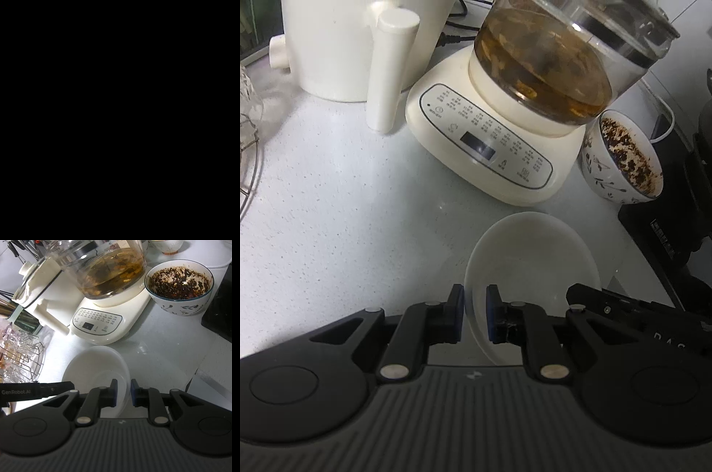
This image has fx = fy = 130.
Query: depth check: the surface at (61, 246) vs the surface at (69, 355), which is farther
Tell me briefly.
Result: The surface at (69, 355).
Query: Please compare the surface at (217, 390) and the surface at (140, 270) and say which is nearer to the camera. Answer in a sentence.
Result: It's the surface at (217, 390).
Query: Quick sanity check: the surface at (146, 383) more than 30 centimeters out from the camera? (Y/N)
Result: N
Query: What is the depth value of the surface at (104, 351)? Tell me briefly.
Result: 17.2 centimeters from the camera.
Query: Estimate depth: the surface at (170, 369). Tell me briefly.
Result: Roughly 19.2 centimeters from the viewpoint.
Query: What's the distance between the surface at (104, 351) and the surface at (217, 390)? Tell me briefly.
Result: Just about 17.4 centimeters.
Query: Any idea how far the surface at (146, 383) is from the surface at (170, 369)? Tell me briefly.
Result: Looks like 4.4 centimeters.
